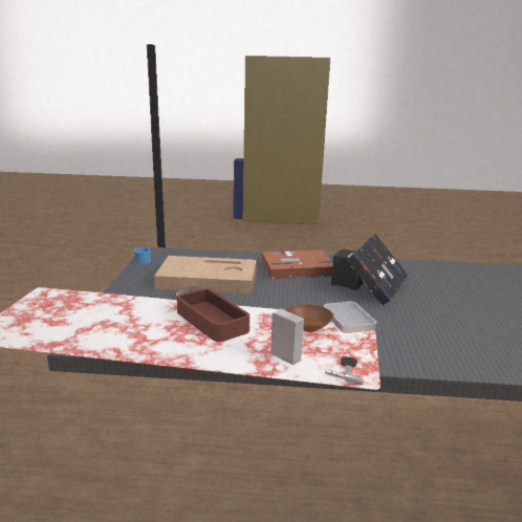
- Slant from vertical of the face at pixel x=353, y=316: 89 deg
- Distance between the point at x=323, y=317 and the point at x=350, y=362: 5.2 in
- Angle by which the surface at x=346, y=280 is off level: 90 deg
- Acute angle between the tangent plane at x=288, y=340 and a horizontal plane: 90 deg
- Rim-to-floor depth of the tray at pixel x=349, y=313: 0.3 in
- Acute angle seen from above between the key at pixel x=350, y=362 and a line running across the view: 77 deg
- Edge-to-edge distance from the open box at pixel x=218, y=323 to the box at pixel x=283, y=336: 2.7 in
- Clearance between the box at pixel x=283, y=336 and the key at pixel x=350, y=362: 2.2 in
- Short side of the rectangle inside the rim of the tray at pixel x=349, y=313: 2.2 in
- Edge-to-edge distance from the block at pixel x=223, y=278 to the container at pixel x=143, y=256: 2.1 in
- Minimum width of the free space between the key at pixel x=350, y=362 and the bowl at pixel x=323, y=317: 2.8 in
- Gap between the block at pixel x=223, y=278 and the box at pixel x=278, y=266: 0.9 in
